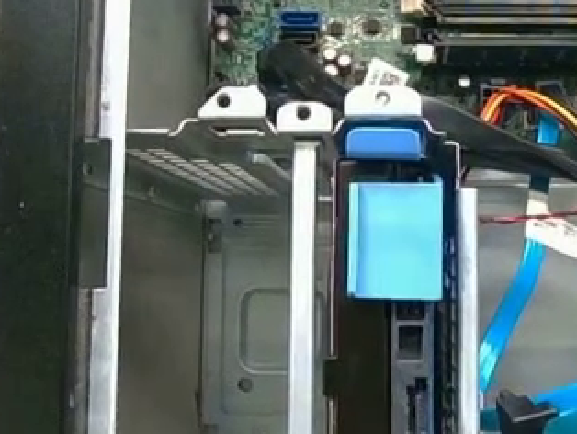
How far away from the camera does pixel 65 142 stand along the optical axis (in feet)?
0.51

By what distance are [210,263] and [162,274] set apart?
57 millimetres

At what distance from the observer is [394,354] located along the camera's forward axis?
16.4 centimetres

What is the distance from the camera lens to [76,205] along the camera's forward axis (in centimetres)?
15.8

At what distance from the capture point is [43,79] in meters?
0.16

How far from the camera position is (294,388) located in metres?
0.17

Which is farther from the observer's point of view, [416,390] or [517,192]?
[517,192]

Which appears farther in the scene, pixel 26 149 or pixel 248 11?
pixel 248 11

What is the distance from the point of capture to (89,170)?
6.32 inches

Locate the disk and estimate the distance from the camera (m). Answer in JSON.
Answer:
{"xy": [395, 315], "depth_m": 0.165}

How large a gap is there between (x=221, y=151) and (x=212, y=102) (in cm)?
3.3

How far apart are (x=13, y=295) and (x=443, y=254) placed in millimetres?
91

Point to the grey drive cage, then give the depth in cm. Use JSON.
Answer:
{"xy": [254, 315], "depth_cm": 32.2}

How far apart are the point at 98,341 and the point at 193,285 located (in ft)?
0.49

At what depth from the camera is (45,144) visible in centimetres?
15.7

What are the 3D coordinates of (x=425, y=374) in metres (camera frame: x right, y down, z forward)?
(0.031, 0.036, 0.163)

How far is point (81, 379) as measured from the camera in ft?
0.52

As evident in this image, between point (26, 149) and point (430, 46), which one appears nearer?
point (26, 149)

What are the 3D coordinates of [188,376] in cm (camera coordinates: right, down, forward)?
(-3.8, 6.2, 29.4)
